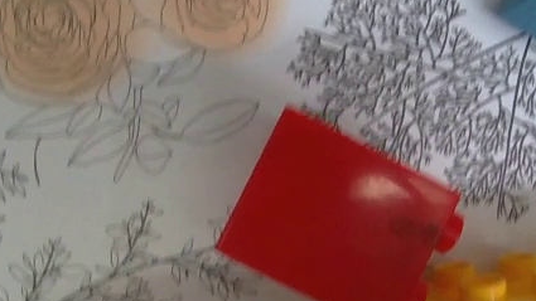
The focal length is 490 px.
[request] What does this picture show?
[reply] A close view of a shiny red toy brick lying on a white surface patterned with grey leafy branches and peach flowers, with something yellow and knobbly in the lower right corner and a bit of blue in the upper right.
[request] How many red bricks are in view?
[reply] Just one.
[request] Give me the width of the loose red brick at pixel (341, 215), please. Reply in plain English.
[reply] roughly 3.8 centimeters
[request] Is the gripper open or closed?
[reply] It can't be told, because no gripper fingers are clearly visible in the photo.
